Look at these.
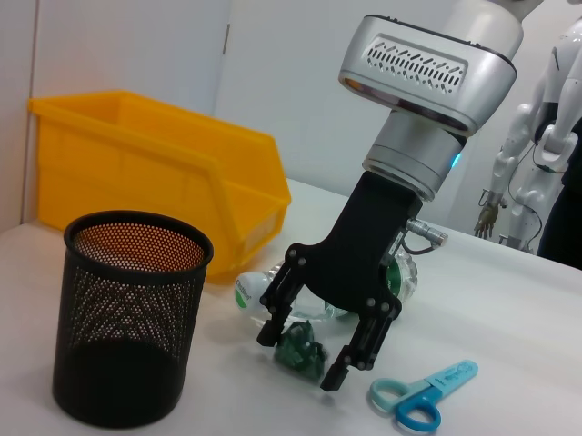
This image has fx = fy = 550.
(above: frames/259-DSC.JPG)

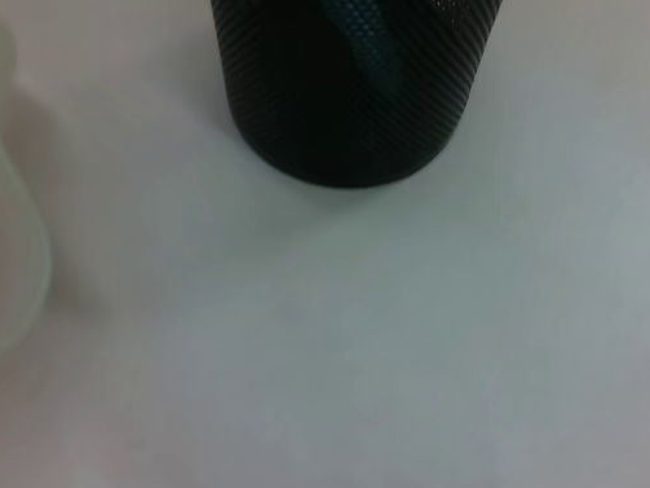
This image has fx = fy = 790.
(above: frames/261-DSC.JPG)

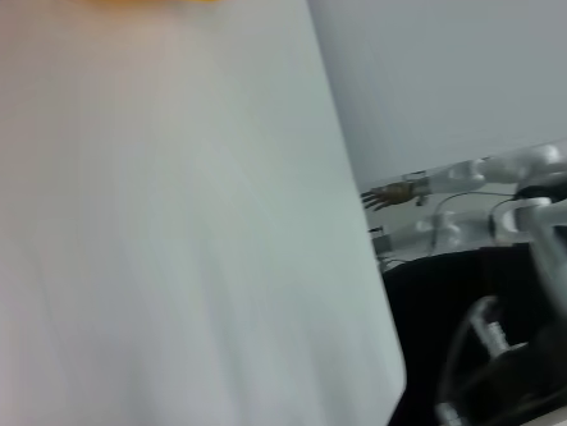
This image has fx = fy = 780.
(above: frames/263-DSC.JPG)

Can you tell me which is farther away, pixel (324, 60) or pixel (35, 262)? pixel (324, 60)
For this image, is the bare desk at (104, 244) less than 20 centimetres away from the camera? no
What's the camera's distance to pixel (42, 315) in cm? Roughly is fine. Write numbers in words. thirty-four centimetres
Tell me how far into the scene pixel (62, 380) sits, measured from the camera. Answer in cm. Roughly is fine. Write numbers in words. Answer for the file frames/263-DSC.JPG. thirty-four centimetres
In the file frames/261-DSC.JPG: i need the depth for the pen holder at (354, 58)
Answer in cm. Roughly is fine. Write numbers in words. nineteen centimetres
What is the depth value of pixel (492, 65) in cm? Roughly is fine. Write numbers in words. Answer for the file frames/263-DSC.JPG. seventy-six centimetres
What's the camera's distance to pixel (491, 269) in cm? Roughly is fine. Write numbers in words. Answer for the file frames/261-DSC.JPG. twenty-four centimetres
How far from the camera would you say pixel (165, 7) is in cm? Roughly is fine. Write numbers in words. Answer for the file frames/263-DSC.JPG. forty-nine centimetres
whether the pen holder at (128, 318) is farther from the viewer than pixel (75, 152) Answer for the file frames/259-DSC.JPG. no
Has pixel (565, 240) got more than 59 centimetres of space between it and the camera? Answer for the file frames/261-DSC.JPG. no
